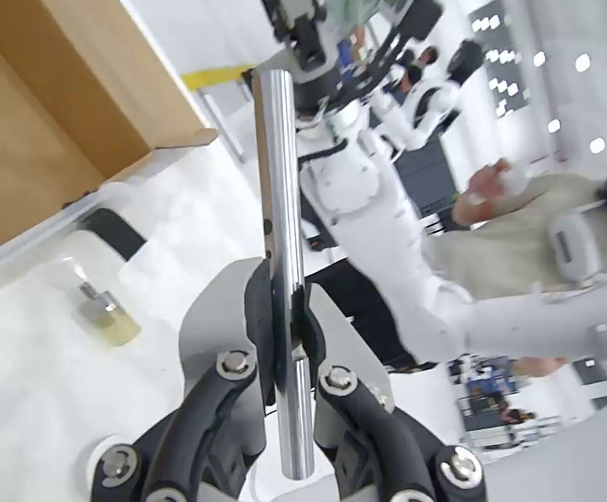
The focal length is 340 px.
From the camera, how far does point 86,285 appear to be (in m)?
0.27

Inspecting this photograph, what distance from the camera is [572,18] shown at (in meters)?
5.04

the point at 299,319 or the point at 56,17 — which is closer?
the point at 299,319

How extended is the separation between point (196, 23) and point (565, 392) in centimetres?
558.4

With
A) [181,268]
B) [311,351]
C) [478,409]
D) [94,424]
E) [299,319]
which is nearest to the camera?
[311,351]

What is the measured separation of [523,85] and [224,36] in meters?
5.41

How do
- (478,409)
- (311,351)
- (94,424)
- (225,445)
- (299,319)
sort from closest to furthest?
1. (225,445)
2. (311,351)
3. (299,319)
4. (94,424)
5. (478,409)

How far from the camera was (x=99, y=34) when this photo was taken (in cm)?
39.0

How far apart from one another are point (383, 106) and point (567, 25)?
17.003 feet

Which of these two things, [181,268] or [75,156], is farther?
[181,268]

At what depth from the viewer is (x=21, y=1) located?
28.0cm

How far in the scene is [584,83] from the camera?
538.6 centimetres

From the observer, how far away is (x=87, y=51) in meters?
0.32

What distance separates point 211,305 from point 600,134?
738.3 centimetres

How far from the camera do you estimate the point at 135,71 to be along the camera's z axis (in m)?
0.44

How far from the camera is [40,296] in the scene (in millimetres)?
243

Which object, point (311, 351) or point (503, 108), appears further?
point (503, 108)

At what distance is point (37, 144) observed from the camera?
296mm

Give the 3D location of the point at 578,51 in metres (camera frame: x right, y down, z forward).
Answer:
(4.081, -2.964, 5.209)

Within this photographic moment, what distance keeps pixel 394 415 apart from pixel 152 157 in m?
0.34

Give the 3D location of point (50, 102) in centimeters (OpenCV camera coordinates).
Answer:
(-24.0, -14.2, 31.7)

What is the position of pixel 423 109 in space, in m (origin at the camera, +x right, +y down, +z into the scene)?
(0.705, -0.832, 2.114)

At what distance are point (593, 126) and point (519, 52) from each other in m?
1.68
